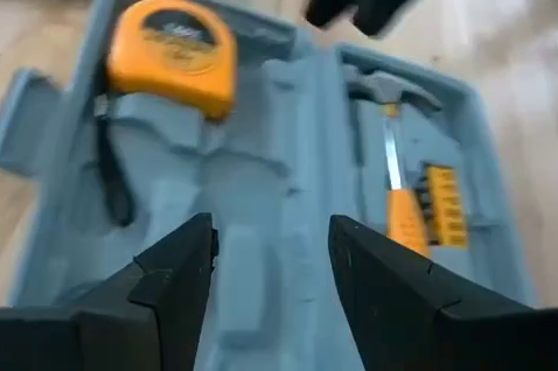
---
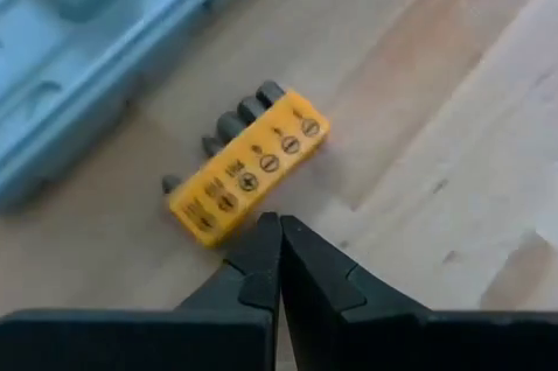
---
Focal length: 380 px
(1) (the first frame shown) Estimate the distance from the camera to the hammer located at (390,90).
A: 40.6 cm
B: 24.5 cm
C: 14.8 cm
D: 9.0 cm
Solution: B
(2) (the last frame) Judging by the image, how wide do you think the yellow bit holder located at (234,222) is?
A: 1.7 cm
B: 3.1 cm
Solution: A
